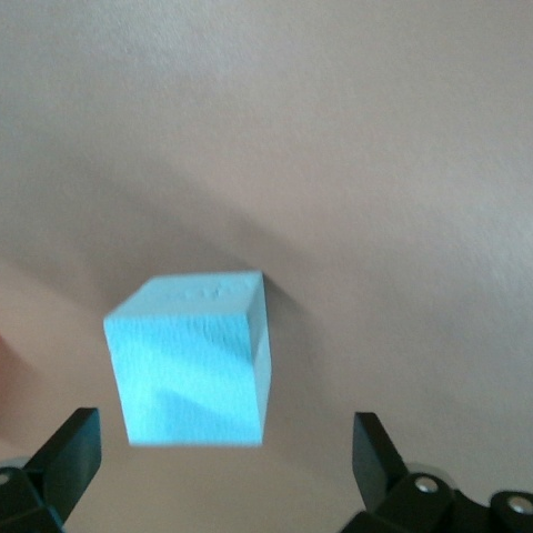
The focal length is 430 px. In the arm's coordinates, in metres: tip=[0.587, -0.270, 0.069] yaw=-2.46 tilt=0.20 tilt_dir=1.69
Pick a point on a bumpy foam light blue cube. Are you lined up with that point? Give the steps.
Bumpy foam light blue cube: at (188, 339)
Spot straight below the gripper: (232, 415)
Gap right in the image ≈ -0.016 m
Gap up in the image ≈ 0.034 m
Image right, in the arm's axes = (cos(yaw), sin(yaw)) = (cos(-2.46), sin(-2.46)) = (-0.777, -0.630)
Image up, in the arm's axes = (-sin(yaw), cos(yaw)) = (0.630, -0.777)
Move = gap right × image right + gap up × image up = -0.016 × (-0.777, -0.630) + 0.034 × (0.630, -0.777) = (0.034, -0.016) m
Target = tip + move = (0.587, -0.270) + (0.034, -0.016) = (0.621, -0.286) m
Distance to move = √(0.034² + (-0.016)²) = 0.038 m
Lined up (within 0.02 m)? 0.038 ≥ 0.02, so no
